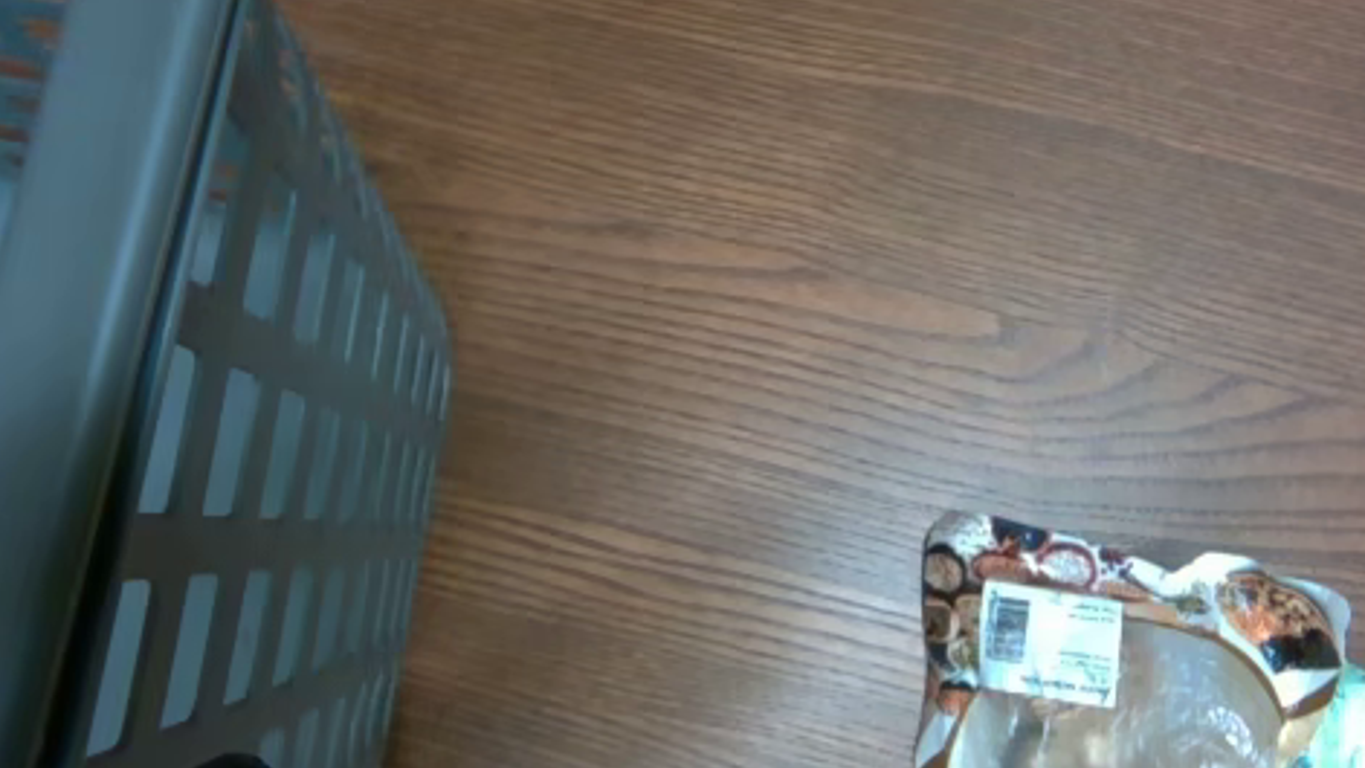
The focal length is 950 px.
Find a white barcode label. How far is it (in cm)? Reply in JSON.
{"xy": [1047, 627], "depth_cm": 34.0}
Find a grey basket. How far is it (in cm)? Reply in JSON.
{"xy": [128, 328], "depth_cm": 10.5}
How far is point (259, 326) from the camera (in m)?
0.161
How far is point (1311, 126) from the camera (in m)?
0.394
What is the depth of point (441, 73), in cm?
39.0
